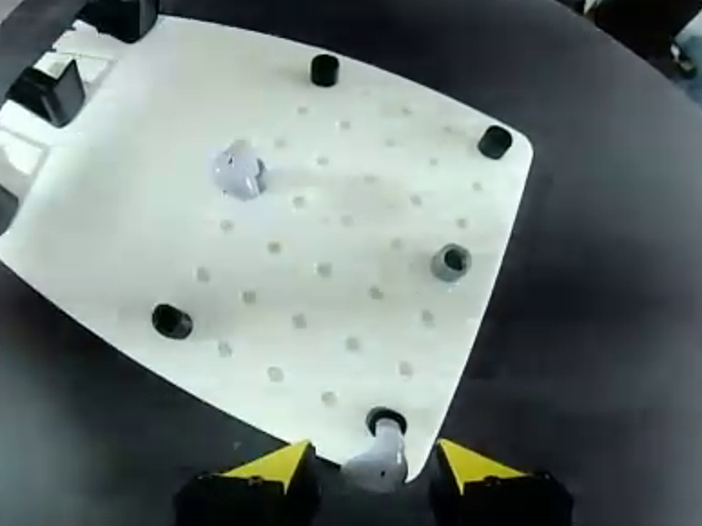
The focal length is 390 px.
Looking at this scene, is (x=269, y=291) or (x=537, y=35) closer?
(x=269, y=291)

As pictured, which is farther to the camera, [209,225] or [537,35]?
[537,35]

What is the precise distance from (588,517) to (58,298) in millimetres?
250

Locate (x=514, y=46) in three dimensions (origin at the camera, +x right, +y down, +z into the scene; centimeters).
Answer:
(9.4, -13.6, 19.2)

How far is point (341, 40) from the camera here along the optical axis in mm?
179

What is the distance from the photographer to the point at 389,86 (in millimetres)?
163

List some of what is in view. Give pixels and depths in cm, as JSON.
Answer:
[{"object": "small white earbud", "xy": [369, 470], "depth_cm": 8.8}]

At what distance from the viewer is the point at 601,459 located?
12.7cm

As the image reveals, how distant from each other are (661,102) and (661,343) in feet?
0.624

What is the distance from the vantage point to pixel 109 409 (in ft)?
0.397

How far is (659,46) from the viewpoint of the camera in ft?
3.669

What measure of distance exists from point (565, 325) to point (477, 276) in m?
0.047

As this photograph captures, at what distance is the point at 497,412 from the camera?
131mm

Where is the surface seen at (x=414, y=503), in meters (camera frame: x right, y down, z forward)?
(0.022, 0.088, 0.119)

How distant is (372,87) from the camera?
16.2 centimetres

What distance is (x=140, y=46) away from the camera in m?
0.164

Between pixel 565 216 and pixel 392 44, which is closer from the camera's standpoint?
pixel 565 216

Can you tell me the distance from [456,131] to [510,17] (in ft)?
0.427
